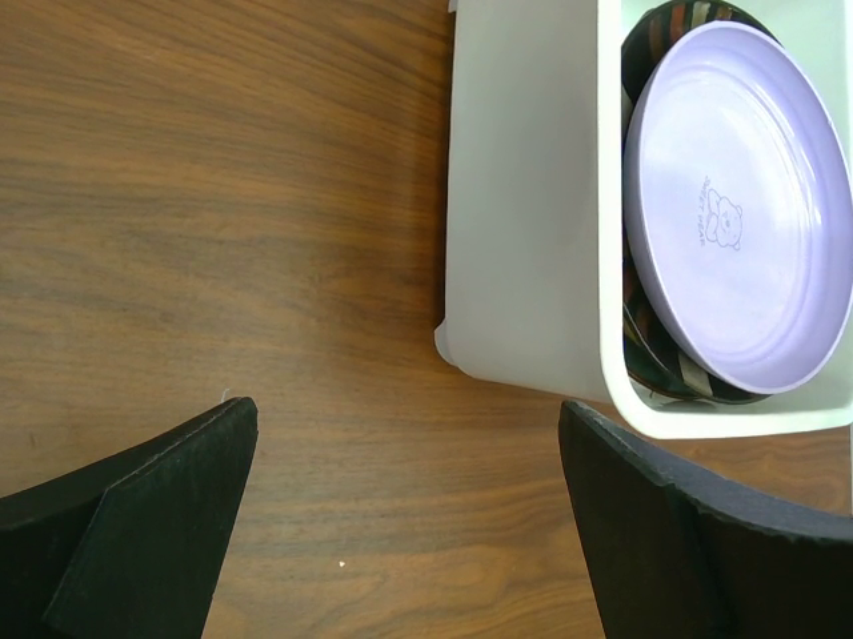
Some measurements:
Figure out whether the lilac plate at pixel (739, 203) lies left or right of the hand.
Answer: That's right.
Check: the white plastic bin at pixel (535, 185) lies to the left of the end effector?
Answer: no
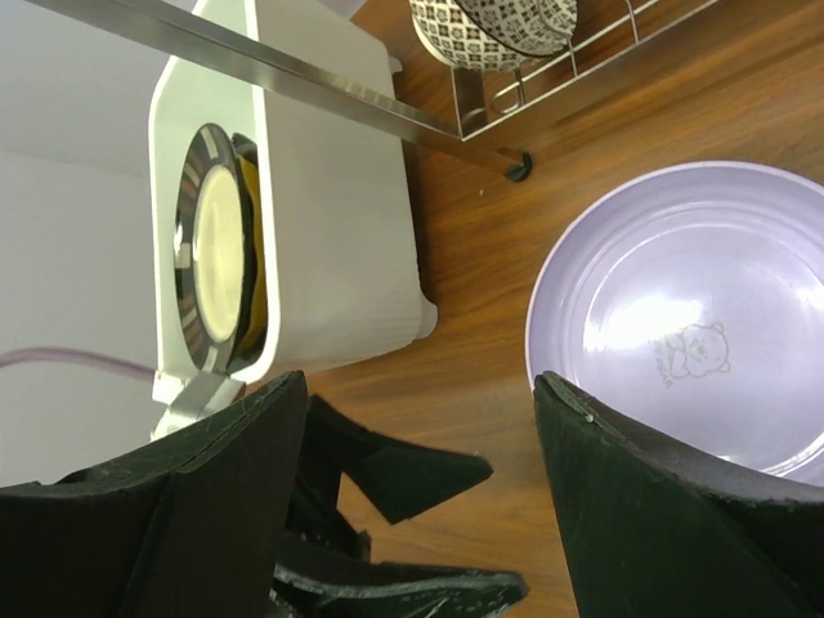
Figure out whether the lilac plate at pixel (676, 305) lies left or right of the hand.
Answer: That's right.
